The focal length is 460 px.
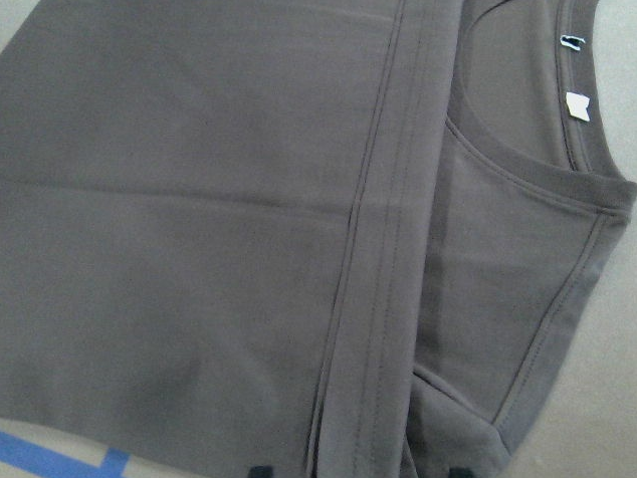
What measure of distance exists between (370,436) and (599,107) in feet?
0.747

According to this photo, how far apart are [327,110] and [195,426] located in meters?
0.182

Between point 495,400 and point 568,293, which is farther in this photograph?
point 568,293

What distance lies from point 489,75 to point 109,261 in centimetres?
24.2

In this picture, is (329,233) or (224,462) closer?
(224,462)

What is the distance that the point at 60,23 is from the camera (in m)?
0.311

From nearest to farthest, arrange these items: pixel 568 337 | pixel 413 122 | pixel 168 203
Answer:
pixel 568 337 → pixel 168 203 → pixel 413 122

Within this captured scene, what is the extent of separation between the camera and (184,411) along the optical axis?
198 mm

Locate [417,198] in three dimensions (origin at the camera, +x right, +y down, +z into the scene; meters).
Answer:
(0.052, -0.021, 0.245)

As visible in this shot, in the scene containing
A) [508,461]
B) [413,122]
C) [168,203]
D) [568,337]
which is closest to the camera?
[508,461]

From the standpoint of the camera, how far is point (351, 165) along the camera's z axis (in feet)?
0.838

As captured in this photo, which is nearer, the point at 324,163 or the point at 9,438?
the point at 9,438

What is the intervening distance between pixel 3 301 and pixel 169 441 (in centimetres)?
10.7

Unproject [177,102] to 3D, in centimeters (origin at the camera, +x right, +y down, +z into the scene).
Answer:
(-8.4, -8.2, 27.8)

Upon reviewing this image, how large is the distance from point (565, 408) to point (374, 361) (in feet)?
0.272

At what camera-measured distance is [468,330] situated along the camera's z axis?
8.39 inches

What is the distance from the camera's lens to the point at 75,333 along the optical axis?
0.700ft

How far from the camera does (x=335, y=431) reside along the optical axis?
194mm

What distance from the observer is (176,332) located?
0.214 meters

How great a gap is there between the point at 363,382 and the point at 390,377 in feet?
0.040

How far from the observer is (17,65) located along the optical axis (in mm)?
293

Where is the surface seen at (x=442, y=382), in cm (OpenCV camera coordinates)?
(5.4, 6.3, 20.3)

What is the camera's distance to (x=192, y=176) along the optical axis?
0.833 ft
